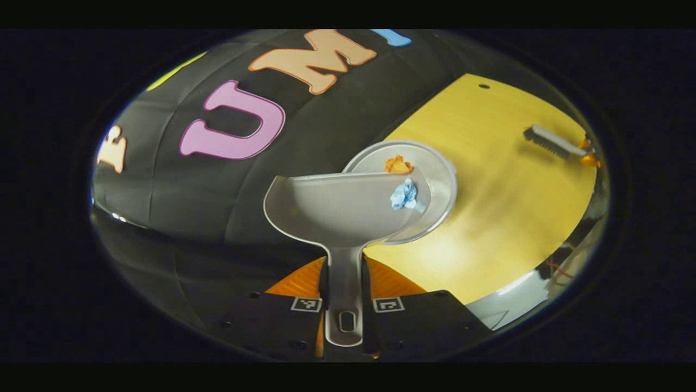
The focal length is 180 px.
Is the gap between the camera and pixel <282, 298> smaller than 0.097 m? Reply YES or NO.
YES
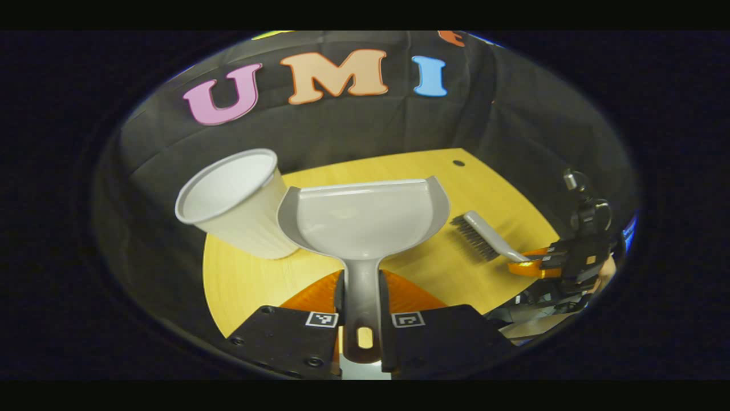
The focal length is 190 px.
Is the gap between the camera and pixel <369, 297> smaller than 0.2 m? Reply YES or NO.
YES
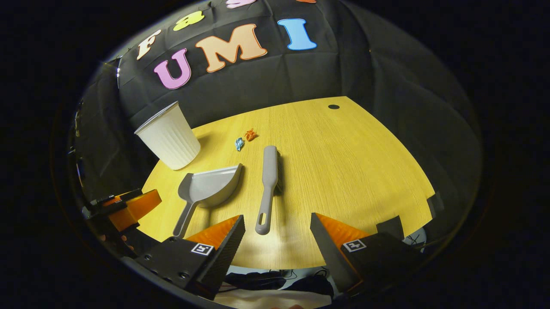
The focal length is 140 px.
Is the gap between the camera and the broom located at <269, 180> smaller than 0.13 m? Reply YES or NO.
NO
